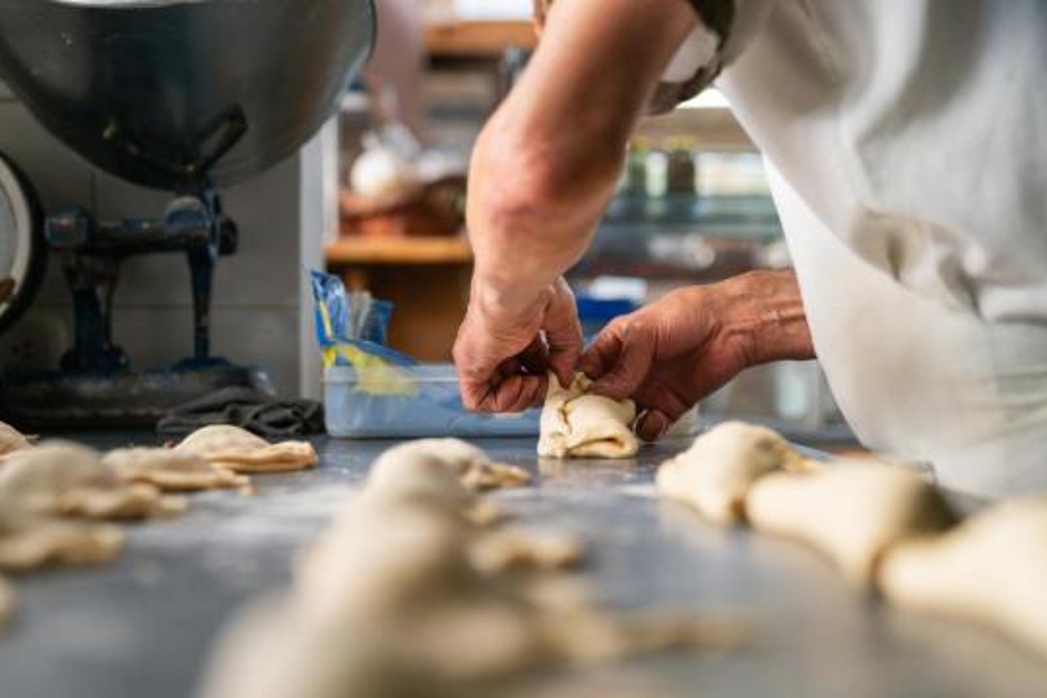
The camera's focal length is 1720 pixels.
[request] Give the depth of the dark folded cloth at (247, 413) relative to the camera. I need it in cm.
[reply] 141.2 cm
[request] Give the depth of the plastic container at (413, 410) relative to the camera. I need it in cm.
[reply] 142.1 cm
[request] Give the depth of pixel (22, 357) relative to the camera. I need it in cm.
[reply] 164.6 cm
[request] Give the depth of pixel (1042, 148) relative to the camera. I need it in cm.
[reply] 110.0 cm
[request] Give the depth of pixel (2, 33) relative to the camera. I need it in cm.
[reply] 142.7 cm
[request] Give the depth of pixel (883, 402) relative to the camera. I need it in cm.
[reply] 129.1 cm
